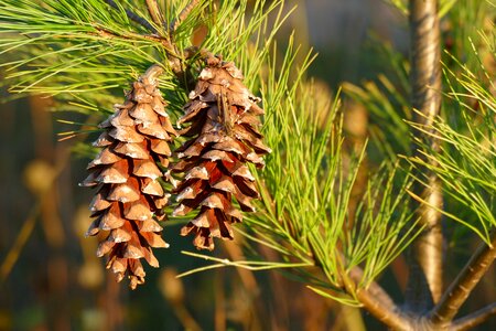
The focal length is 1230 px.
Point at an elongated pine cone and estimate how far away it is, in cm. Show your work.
Position in the image: (132, 180)
Opposite edges: (121, 279), (150, 67)
Size in pixels = √((150 - 121)² + (279 - 67)²) = 214 px
Actual size ≈ 12.0 cm
Distance from the camera = focal length × actual size / size in pixels = 1230 × 12.0 / 214 = 69.0 cm
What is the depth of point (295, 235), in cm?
82.2
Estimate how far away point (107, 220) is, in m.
0.692
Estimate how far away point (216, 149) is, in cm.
68.4
